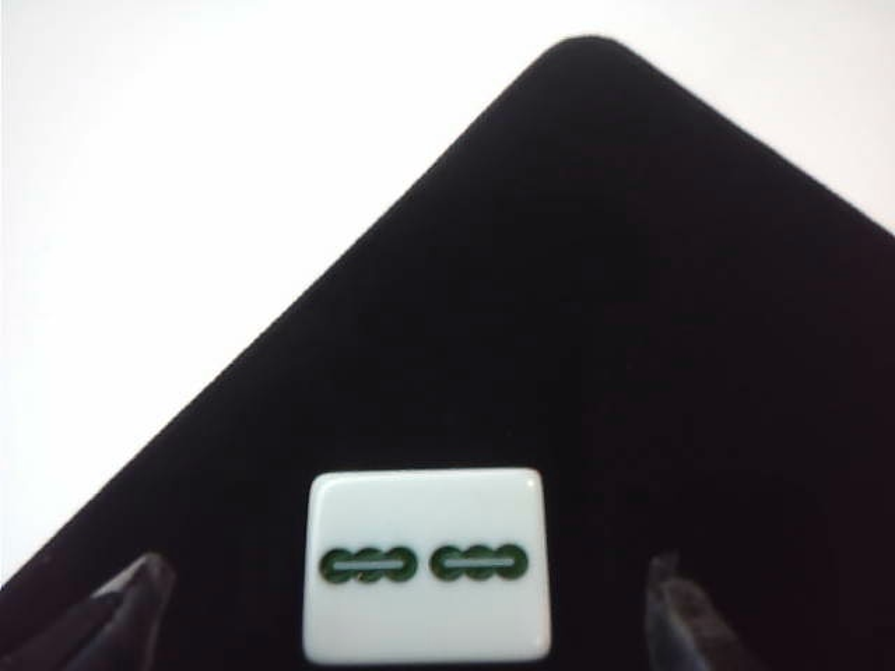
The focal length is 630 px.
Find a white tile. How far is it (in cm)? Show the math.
Position in the image: (424, 618)
Edge pixels: (306, 568), (545, 563)
Span in the image = sqrt((545 - 306)^2 + (568 - 563)^2) = 239 px
Actual span: about 4.3 cm
Distance from the camera = focal length * actual span / span in the image = 630 * 4.3 / 239 = 11.3 cm
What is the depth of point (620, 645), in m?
0.129
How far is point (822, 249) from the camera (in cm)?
15.2
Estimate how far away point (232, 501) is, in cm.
13.9
